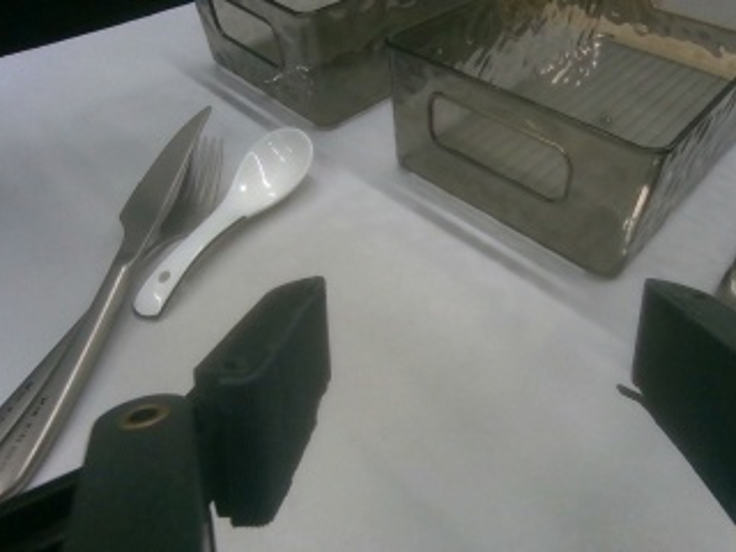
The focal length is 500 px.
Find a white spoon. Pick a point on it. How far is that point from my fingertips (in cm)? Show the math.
Where the fingertips would meet: at (475, 305), depth ≈ 11.2 cm
White spoon: at (277, 164), depth ≈ 28.9 cm
Forward = object depth - fingertip depth = 28.9 - 11.2 = 17.7 cm
Right of the fingertips ≈ -10.1 cm
Down from the fingertips ≈ -7.1 cm
Total distance = √(forward² + right² + down²) = √(17.7² + (-10.1)² + (-7.1)²) = 21.6 cm
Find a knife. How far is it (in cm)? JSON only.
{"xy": [1, 477], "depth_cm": 18.0}
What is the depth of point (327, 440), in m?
0.194
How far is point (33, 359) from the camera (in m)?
0.218
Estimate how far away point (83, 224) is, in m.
0.274
